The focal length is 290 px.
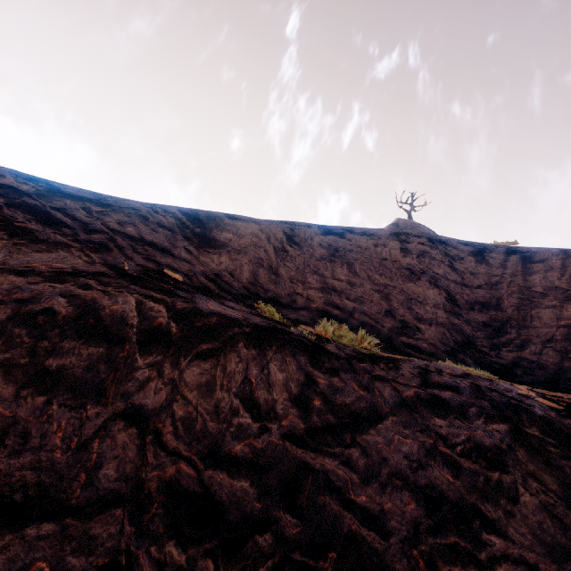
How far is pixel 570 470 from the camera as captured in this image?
134 inches

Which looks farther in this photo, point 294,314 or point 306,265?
point 306,265

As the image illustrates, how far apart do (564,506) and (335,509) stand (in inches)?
101

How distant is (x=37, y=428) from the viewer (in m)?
2.21

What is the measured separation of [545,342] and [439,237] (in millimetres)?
5494

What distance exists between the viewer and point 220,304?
14.1 ft

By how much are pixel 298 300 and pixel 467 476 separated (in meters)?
4.93

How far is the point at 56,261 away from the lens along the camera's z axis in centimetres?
370

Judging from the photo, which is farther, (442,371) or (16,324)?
(442,371)

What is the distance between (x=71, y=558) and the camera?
1760 millimetres

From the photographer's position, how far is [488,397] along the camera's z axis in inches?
171

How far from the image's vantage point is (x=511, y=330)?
8539mm

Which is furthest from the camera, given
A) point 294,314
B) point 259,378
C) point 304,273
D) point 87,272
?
point 304,273

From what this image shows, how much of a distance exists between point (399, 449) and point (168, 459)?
246cm

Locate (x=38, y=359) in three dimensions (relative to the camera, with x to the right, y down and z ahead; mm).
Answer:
(-2185, 660, 2529)

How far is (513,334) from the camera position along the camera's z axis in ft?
27.7

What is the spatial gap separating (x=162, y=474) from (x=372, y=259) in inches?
349

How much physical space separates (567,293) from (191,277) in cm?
1096

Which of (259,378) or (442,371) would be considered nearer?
(259,378)

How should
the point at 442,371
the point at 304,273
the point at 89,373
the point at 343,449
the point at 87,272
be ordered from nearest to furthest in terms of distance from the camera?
the point at 89,373 → the point at 343,449 → the point at 87,272 → the point at 442,371 → the point at 304,273

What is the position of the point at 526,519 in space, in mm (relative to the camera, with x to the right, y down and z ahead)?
(2389, 2318, 2826)

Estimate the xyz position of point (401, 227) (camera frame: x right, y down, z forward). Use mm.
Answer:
(8657, -4378, 21391)

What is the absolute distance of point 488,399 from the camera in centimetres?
431
